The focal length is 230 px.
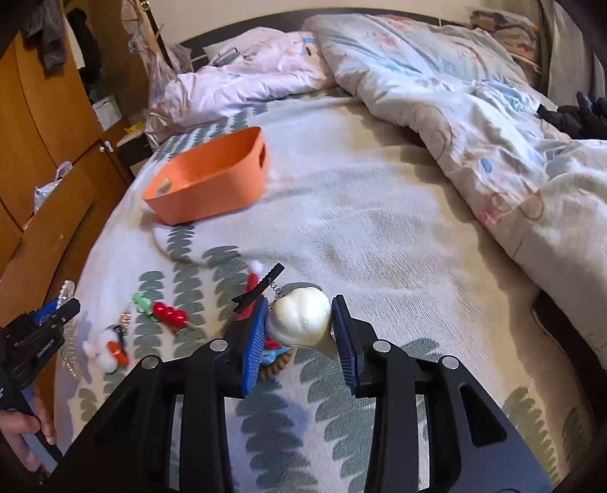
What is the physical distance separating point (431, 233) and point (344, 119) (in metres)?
0.373

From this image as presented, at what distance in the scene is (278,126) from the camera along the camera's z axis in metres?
0.507

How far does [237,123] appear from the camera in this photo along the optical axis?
0.558m

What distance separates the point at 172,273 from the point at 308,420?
239 mm

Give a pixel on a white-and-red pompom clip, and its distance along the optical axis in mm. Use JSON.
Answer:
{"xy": [110, 348], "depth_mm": 176}

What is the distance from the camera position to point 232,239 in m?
0.274

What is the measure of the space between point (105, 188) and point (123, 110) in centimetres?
65.5

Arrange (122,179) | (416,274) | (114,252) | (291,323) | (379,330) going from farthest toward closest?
(122,179) → (114,252) → (416,274) → (379,330) → (291,323)

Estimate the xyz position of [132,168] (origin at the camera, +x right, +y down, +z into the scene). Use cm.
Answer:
(-111.2, -49.6, 121.9)

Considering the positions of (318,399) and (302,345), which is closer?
(302,345)

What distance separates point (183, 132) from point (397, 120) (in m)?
0.678

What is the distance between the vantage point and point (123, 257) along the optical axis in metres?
0.303

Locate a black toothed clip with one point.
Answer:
(260, 288)

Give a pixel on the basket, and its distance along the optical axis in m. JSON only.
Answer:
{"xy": [213, 189], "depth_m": 0.277}

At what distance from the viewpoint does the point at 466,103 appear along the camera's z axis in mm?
254

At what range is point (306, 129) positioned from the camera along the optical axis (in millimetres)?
470

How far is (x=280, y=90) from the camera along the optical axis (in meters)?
0.629

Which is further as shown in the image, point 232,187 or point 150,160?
point 150,160

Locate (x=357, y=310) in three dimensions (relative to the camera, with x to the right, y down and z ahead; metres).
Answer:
(0.048, 0.056, 0.187)

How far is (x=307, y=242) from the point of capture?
9.65 inches
